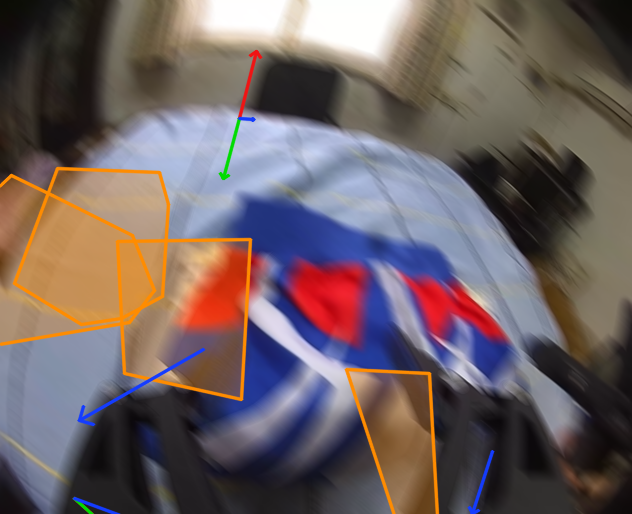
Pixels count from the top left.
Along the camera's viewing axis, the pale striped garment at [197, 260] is 19.2 centimetres out.
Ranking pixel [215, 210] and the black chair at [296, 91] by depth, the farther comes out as the black chair at [296, 91].
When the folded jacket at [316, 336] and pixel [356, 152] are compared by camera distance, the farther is pixel [356, 152].
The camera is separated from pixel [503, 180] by 110.9 centimetres.
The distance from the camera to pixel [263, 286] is 17.7 centimetres.
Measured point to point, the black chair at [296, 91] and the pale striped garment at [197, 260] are 118.3 centimetres apart.
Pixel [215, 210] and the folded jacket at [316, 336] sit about 19.5 centimetres from each other.
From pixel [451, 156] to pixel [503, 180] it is 38.2 centimetres.
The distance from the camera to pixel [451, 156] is 130.1 centimetres.
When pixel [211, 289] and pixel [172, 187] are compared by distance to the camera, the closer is pixel [211, 289].
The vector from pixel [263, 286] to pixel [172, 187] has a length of 21.5 centimetres.
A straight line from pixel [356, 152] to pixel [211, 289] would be 41.9 centimetres long.
